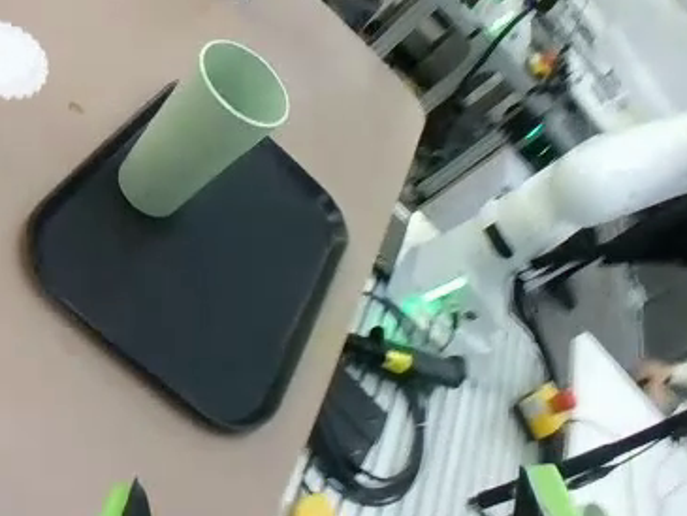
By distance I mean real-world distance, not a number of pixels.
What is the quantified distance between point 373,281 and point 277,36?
392mm

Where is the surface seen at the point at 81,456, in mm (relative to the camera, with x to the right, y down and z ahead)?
(-187, 144, 452)

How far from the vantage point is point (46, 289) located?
1.613ft

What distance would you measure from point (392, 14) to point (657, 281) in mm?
2544

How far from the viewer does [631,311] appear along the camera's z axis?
3.972m

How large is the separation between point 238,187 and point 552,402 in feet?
2.272

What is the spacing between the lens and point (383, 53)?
93.61 inches

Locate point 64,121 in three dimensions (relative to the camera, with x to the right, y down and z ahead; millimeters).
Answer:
(-256, -125, 582)

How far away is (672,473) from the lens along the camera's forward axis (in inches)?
51.58

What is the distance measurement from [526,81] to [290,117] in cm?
165.2

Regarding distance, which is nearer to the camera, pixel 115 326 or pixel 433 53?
pixel 115 326

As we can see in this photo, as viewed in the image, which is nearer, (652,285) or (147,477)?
(147,477)

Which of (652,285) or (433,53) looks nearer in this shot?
(433,53)

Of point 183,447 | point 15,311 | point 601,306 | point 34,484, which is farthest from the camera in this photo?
point 601,306

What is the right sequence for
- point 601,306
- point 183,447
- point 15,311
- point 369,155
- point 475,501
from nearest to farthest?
point 15,311
point 183,447
point 475,501
point 369,155
point 601,306

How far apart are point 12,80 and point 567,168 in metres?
0.693

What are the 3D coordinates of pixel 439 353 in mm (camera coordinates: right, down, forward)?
(145, 143, 1017)

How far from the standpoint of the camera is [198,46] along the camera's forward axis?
30.54 inches

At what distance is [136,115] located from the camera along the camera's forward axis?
632mm

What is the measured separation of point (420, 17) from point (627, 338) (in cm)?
237.3

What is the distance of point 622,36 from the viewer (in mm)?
2420

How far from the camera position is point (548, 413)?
1.106 m

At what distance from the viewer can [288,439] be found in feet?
1.941
